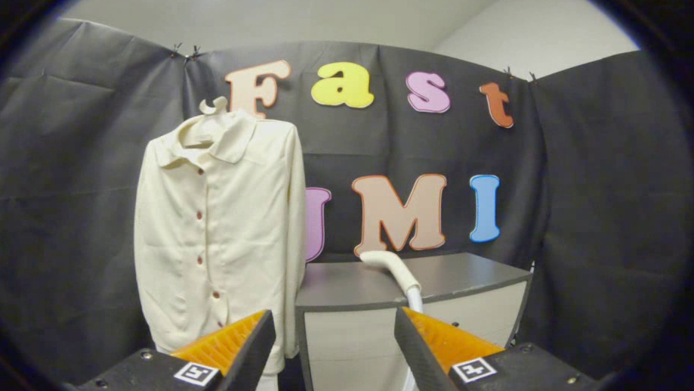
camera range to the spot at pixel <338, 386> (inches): 16
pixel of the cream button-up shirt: <219, 231>
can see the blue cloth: 0.
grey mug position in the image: No grey mug in view.
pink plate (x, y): No pink plate in view.
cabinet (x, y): <454, 274>
